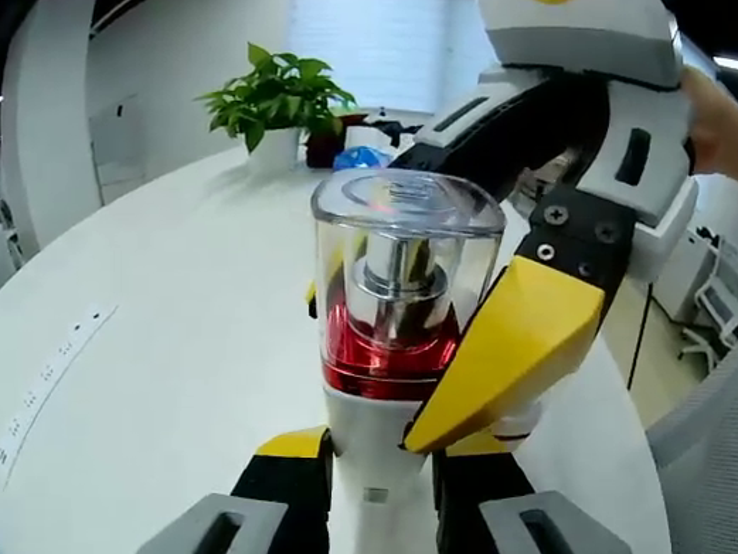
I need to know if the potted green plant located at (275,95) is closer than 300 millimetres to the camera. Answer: no
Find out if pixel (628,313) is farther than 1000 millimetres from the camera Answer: yes
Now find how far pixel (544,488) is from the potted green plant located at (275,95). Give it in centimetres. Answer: 82.0 centimetres
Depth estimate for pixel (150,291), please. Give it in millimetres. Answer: 296 millimetres
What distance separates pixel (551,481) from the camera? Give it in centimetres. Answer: 13.8 centimetres
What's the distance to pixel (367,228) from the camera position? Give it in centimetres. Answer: 5.7 centimetres
